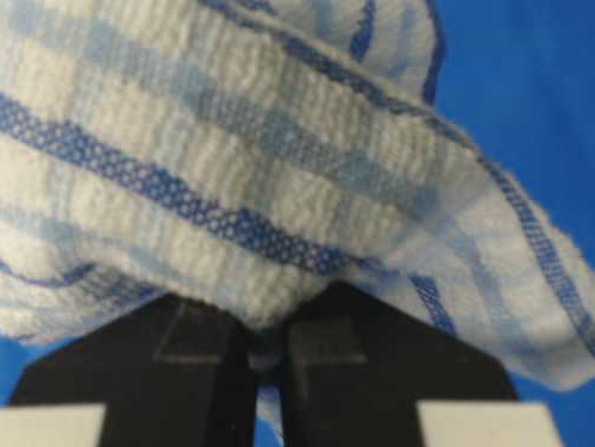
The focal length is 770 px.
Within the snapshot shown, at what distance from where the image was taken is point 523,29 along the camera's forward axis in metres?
0.431

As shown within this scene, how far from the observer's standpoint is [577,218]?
1.197ft

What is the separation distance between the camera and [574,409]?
31.9 centimetres

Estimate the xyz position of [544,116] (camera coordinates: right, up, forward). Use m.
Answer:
(0.125, 0.054, 0.398)

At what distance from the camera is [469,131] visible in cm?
39.7

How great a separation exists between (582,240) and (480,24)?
143 mm

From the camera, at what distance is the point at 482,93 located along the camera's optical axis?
409 mm

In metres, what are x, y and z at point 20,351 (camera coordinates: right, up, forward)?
(-0.127, -0.059, 0.351)

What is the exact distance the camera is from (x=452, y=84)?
1.357 ft

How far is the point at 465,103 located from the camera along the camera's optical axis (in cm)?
40.6

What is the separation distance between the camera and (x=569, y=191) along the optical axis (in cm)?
37.3

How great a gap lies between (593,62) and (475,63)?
2.39 inches

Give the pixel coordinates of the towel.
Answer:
(215, 136)
